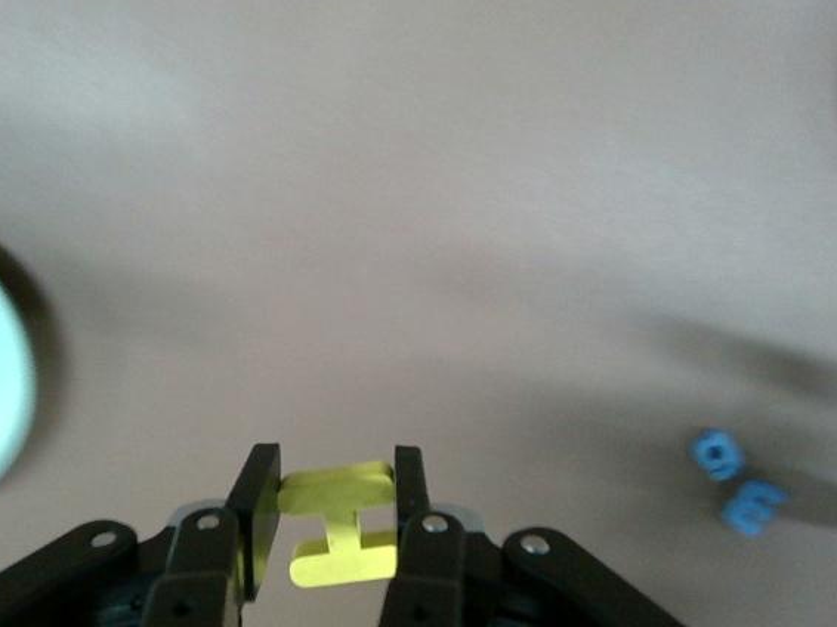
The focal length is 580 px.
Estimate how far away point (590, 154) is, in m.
0.359
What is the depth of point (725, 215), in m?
0.366
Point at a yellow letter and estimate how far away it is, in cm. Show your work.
Pixel: (337, 524)
Opposite edges: (332, 467), (347, 583)
Apparent size = sqrt((347 - 332)^2 + (583 - 467)^2) = 117 px
Actual size ≈ 3.1 cm
Depth = focal length * actual size / apparent size = 580 * 3.1 / 117 = 15.4 cm
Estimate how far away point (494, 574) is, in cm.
10.8
